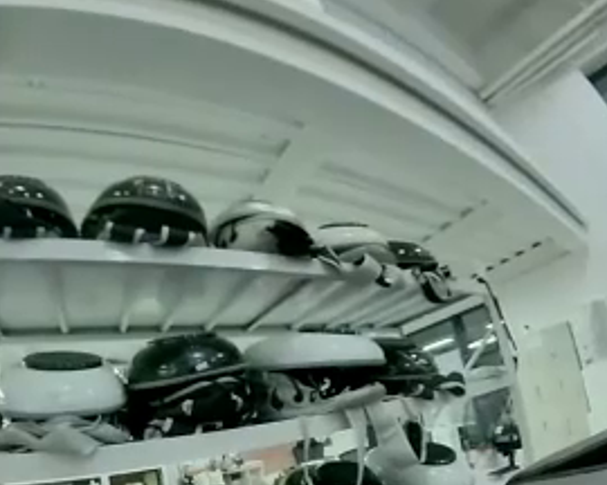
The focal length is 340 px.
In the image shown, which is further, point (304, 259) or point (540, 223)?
point (540, 223)

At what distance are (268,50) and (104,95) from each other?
2.490ft

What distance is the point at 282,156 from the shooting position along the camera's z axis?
2.040 metres

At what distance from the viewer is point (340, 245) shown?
106.4 cm

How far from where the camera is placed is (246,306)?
1159 millimetres

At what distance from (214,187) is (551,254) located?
162.35 inches

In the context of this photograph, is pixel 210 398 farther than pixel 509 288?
No

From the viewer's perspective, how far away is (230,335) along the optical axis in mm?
1334

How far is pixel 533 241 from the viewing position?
401.9 centimetres

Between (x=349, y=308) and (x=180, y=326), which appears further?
(x=349, y=308)

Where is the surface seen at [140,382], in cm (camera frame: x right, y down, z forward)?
(-34.7, 28.5, 62.4)

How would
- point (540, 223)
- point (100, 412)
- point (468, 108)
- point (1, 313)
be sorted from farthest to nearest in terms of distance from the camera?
point (540, 223) > point (468, 108) > point (1, 313) > point (100, 412)

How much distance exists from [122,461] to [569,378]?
179.18 inches

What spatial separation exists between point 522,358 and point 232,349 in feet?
14.208

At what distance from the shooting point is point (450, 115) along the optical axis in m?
2.054

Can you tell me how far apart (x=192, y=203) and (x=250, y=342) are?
775mm

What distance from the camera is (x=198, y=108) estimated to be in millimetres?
1646

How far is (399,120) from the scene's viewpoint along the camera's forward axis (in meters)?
1.643

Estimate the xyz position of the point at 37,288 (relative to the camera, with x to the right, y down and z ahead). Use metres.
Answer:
(-0.663, 0.079, 0.706)

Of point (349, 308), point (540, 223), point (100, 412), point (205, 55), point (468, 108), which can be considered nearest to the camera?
point (100, 412)

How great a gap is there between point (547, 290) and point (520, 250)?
2.029ft

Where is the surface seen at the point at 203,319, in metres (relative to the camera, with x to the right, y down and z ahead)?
(-0.374, 0.281, 1.214)

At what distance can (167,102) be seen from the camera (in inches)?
61.37
